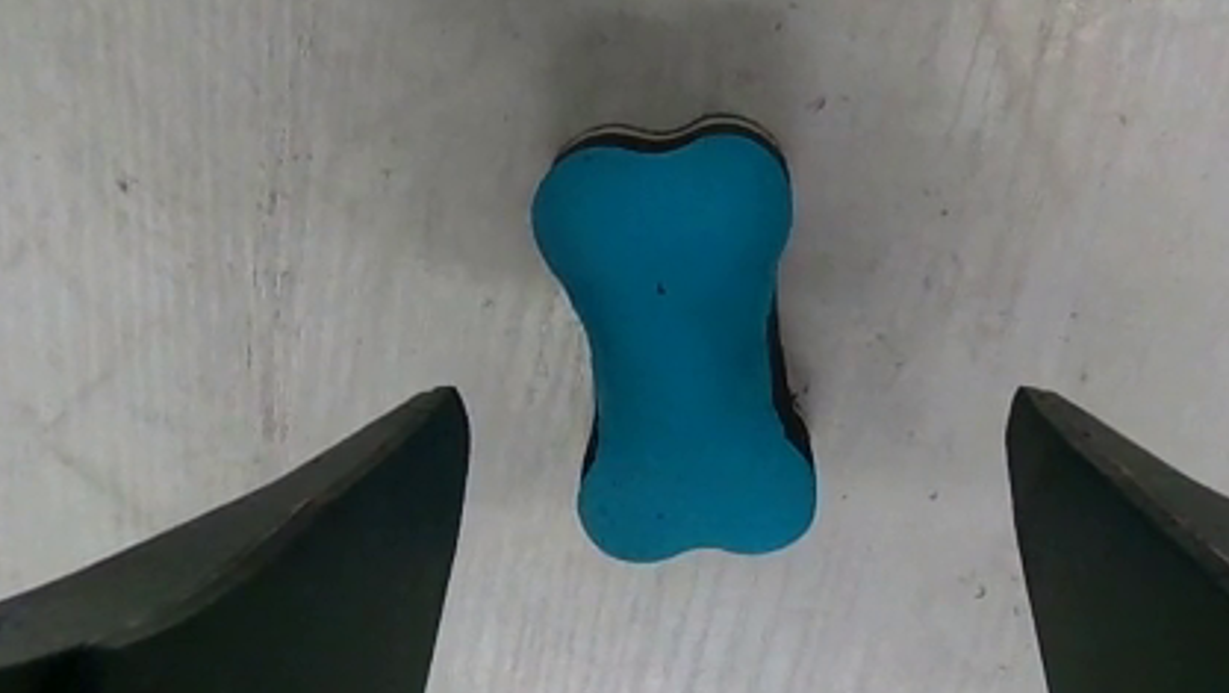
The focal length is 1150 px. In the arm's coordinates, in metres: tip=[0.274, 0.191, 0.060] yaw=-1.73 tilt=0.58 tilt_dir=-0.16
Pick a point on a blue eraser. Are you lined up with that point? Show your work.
Blue eraser: pixel (658, 228)
Where the gripper would land: (735, 340)
Gap right in the image ≈ -0.011 m
Gap up in the image ≈ 0.018 m
Image right, in the arm's axes = (cos(yaw), sin(yaw)) = (cos(-1.73), sin(-1.73)) = (-0.159, -0.987)
Image up, in the arm's axes = (-sin(yaw), cos(yaw)) = (0.987, -0.159)
Move = gap right × image right + gap up × image up = -0.011 × (-0.159, -0.987) + 0.018 × (0.987, -0.159) = (0.020, 0.008) m
Goal = tip + move = (0.274, 0.191) + (0.020, 0.008) = (0.294, 0.199) m
Distance to move = √(0.020² + 0.008²) = 0.022 m
Lined up (within 0.02 m)? 0.022 ≥ 0.02, so no
